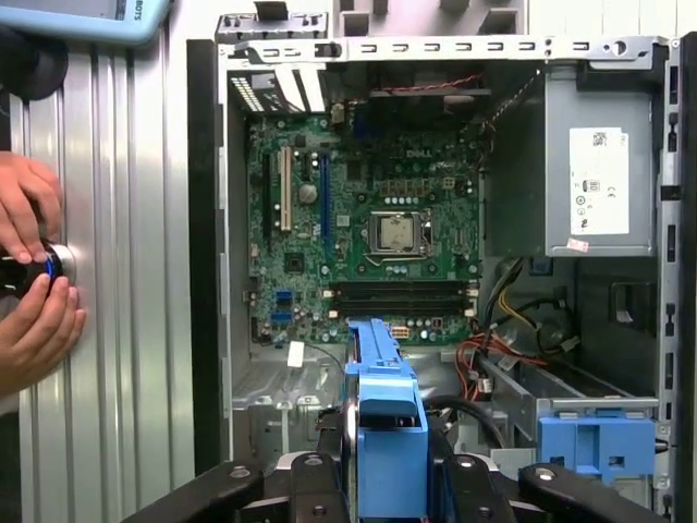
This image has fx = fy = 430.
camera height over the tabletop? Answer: 47.4 cm
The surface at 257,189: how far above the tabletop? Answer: 1.6 cm
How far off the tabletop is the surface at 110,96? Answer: 0.0 cm
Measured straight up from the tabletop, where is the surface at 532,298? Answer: 0.0 cm
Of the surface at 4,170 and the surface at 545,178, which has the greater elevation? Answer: the surface at 545,178
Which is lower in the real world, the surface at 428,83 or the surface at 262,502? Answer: the surface at 428,83
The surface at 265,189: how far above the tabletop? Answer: 2.0 cm
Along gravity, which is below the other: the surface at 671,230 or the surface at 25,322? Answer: the surface at 25,322
